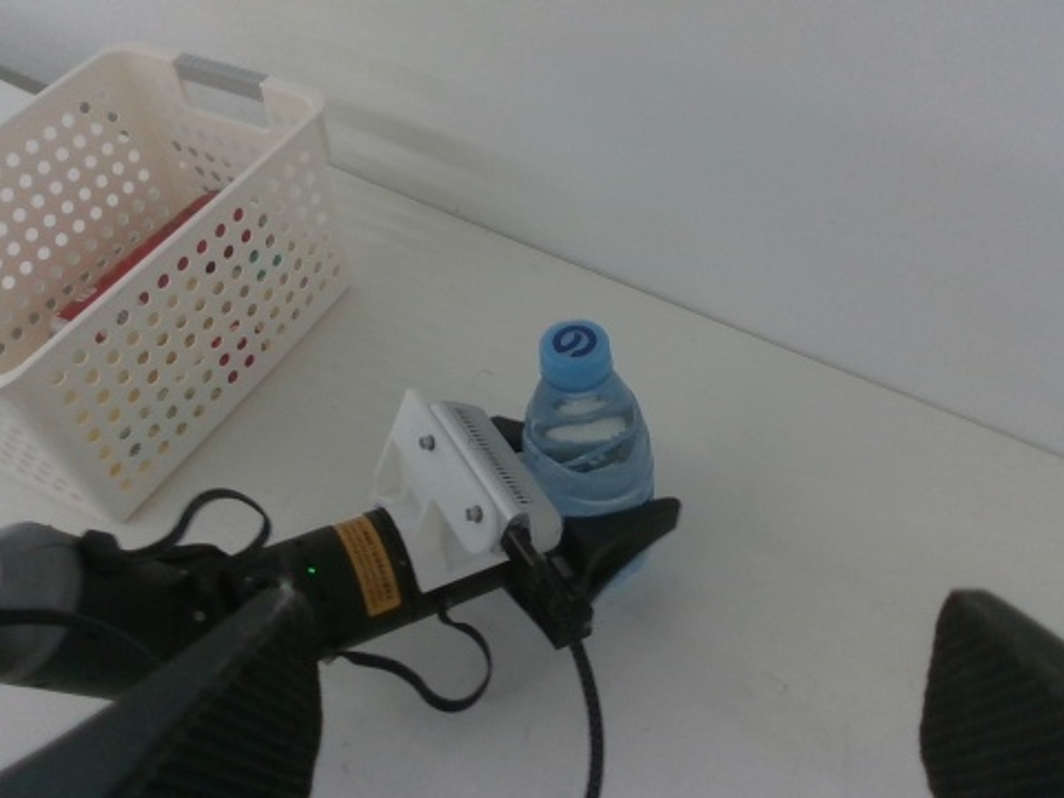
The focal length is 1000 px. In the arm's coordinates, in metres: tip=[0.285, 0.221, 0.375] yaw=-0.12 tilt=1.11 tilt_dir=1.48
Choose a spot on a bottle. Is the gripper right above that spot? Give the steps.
Bottle: pixel (584, 424)
Going straight down, the gripper lands: below the image
Offset right in the image ≈ -0.012 m
Offset up in the image ≈ 0.239 m
Image right, in the arm's axes = (cos(yaw), sin(yaw)) = (cos(-0.12), sin(-0.12)) = (0.993, -0.120)
Image up, in the arm's axes = (-sin(yaw), cos(yaw)) = (0.120, 0.993)
Move = offset right × image right + offset up × image up = -0.012 × (0.993, -0.120) + 0.239 × (0.120, 0.993) = (0.017, 0.239) m
Goal = tip + move = (0.285, 0.221) + (0.017, 0.239) = (0.302, 0.460) m
Length of the move = √(0.017² + 0.239²) = 0.240 m
Lined up (within 0.02 m)? 0.240 ≥ 0.02, so no
